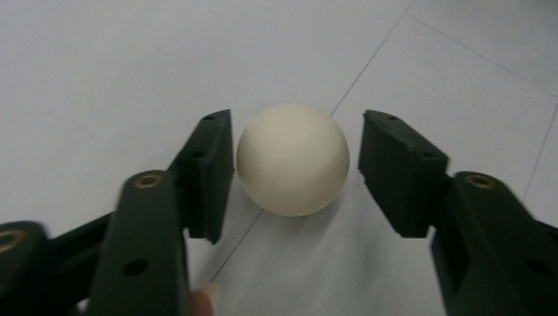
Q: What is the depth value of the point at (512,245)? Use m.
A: It's 0.053 m away.
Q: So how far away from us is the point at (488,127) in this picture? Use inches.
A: Maybe 5.4 in.
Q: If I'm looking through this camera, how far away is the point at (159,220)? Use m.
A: Its depth is about 0.059 m.
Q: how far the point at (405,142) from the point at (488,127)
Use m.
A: 0.091 m or so.
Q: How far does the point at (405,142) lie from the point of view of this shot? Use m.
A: Its depth is about 0.079 m.
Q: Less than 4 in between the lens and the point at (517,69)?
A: nope
